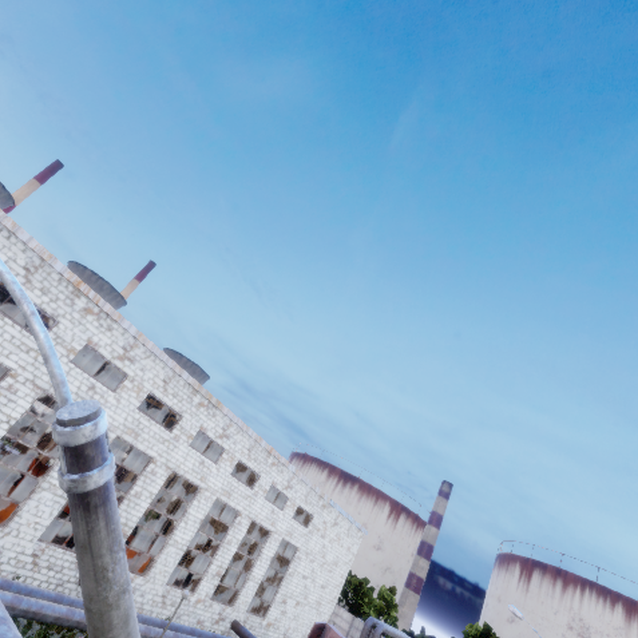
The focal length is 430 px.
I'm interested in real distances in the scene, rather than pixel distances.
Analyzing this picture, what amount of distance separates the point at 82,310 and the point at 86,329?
913 millimetres

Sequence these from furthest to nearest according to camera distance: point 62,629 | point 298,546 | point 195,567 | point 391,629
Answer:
point 391,629
point 195,567
point 298,546
point 62,629

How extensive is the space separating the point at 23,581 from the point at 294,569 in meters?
21.6

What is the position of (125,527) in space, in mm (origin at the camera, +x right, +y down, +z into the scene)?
(-10127, 10725, 23547)

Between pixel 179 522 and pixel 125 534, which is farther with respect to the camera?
pixel 179 522

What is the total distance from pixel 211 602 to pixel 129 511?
10637 millimetres

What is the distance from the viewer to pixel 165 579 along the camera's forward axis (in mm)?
26264

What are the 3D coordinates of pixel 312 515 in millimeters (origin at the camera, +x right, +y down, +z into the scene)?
(-563, 16160, 37553)

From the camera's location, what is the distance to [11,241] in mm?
16987

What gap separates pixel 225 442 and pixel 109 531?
26.7 metres

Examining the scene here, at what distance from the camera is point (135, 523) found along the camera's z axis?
78.7 feet

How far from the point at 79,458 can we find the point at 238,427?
27.4m

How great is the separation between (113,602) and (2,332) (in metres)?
18.7

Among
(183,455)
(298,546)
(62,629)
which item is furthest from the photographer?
(298,546)

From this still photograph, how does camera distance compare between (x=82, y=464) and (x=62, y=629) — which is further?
(x=62, y=629)

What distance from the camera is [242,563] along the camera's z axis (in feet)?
127

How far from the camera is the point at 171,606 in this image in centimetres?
2700

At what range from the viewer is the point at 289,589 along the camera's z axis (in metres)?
36.4

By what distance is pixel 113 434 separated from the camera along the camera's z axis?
2201cm

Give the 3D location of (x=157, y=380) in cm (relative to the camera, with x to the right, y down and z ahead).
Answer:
(-869, 317, 2343)

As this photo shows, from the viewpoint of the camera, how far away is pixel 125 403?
72.9ft

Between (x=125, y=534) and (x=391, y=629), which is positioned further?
(x=391, y=629)

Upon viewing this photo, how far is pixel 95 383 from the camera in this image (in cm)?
2082
